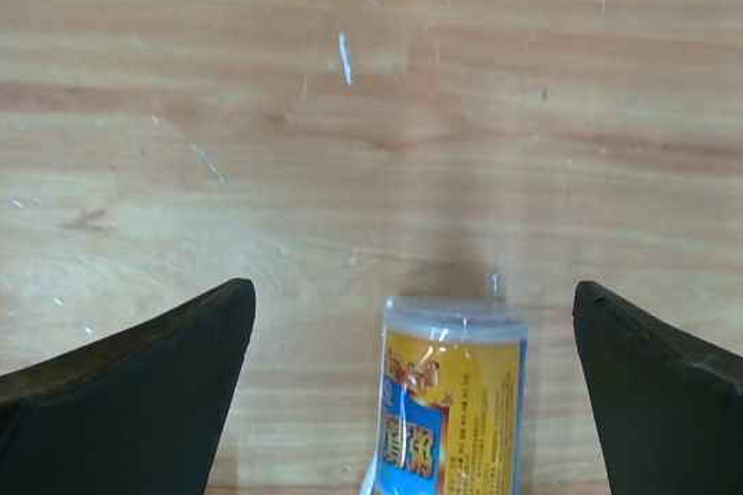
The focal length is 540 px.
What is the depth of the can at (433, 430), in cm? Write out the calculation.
True size ~ 6.0 cm
Opposite edges: (379, 427), (518, 436)
Apparent size = sqrt((518 - 379)**2 + (436 - 427)**2) = 139 px
Depth = focal length * true size / apparent size = 540 * 6.0 / 139 = 23.3 cm
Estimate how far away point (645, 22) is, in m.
0.290
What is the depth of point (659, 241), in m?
0.288
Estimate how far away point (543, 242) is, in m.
0.286
